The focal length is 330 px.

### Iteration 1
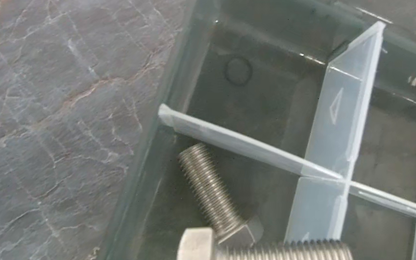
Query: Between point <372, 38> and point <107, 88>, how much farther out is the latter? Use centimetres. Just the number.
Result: 5.0
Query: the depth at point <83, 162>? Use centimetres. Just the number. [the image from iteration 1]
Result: 17.0

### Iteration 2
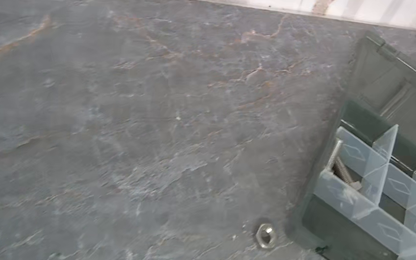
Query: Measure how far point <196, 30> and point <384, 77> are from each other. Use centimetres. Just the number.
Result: 32.0
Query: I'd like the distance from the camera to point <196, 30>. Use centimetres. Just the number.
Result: 48.2
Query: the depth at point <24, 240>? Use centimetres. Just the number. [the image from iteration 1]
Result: 16.6

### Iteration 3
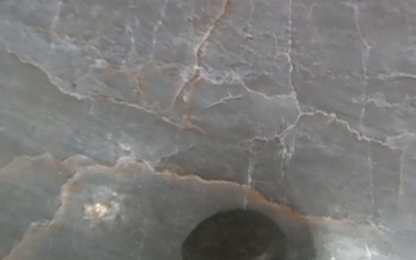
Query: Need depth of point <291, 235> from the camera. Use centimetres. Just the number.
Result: 9.9
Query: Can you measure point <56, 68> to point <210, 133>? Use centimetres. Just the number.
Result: 4.5
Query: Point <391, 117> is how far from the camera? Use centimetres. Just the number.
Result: 9.0

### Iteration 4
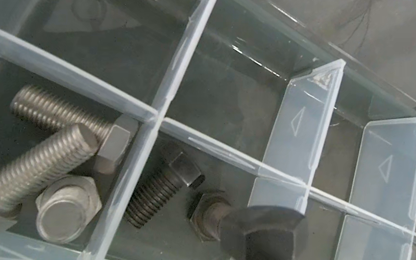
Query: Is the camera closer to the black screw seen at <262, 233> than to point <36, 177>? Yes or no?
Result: Yes.
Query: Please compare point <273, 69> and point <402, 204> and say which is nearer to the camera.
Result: point <402, 204>
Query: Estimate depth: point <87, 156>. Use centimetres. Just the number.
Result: 14.7
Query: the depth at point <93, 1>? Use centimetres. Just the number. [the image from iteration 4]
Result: 17.5

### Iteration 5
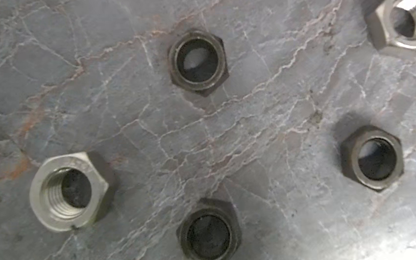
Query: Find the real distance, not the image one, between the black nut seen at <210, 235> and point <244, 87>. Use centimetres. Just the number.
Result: 5.4
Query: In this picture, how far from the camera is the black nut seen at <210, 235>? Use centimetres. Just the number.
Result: 12.7
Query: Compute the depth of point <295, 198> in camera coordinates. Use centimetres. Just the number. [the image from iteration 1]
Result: 16.4
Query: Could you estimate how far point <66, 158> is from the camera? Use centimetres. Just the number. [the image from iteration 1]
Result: 17.0
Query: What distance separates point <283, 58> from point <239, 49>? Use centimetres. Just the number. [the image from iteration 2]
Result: 7.0
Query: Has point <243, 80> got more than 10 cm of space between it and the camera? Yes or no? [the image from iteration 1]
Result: Yes.
